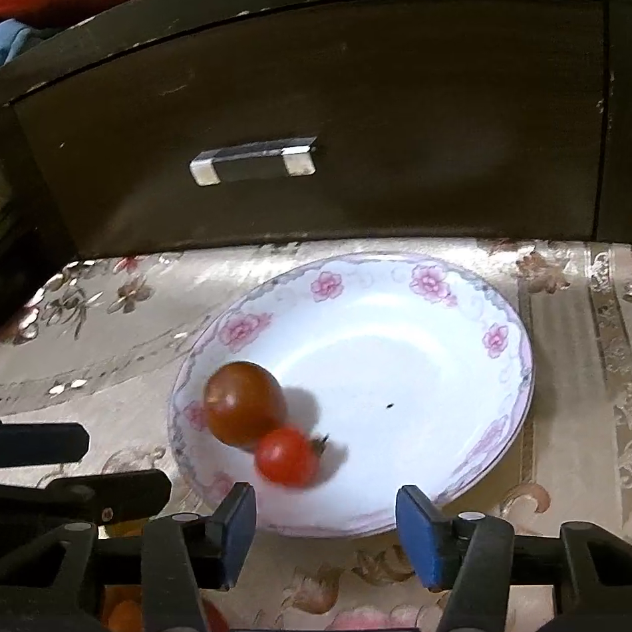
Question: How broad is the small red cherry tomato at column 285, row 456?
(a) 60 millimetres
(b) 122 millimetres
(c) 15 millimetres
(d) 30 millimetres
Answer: (d) 30 millimetres

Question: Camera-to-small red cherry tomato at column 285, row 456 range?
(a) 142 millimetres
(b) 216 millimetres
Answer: (b) 216 millimetres

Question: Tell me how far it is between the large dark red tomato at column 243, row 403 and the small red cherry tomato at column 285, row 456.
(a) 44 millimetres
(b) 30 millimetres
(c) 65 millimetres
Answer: (b) 30 millimetres

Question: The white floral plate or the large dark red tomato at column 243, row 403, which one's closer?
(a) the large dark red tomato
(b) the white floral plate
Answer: (a) the large dark red tomato

